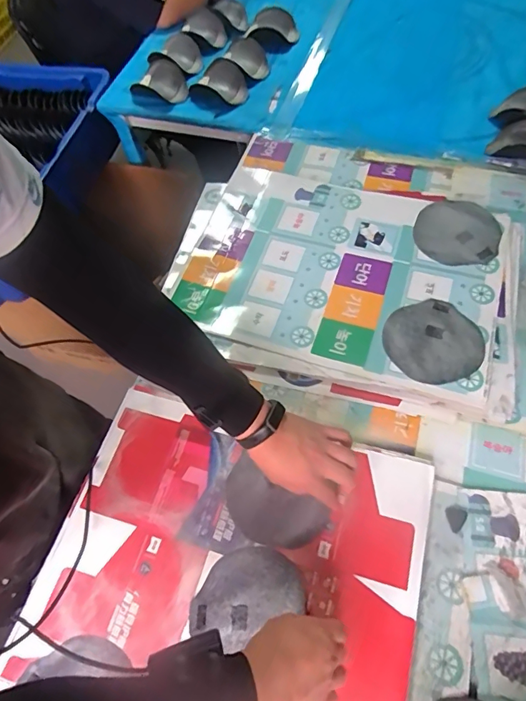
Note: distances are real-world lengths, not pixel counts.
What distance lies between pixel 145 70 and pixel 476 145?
872 millimetres

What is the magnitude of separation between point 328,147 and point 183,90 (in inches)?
16.11

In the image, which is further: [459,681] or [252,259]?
[252,259]

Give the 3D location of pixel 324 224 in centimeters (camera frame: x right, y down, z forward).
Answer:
(11.8, -24.2, 86.8)

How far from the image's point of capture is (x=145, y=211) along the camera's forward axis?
1.30 metres

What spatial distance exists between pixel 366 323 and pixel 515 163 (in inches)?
19.66

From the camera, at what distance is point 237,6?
129.8 centimetres

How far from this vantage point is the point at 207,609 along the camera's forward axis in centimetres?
55.6

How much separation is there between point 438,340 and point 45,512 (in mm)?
634

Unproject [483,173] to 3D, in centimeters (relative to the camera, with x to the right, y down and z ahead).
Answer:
(44.6, -35.8, 91.2)

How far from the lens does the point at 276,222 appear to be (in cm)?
87.2

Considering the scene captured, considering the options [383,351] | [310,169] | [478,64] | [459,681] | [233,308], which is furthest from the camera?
[478,64]

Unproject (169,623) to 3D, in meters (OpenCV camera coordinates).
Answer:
(-0.116, 0.340, 0.561)

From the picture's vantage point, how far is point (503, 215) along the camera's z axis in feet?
2.78

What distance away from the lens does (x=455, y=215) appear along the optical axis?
85.5 centimetres

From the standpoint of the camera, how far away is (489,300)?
2.454 ft

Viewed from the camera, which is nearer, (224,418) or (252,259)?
(224,418)

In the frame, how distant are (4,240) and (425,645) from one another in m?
0.61

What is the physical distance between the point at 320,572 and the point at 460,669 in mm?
185

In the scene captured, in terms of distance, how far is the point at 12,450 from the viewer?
1.767 feet

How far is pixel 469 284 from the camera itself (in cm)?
76.8

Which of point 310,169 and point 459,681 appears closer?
point 459,681

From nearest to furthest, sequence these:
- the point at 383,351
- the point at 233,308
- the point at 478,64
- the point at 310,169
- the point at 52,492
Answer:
the point at 52,492, the point at 383,351, the point at 233,308, the point at 310,169, the point at 478,64
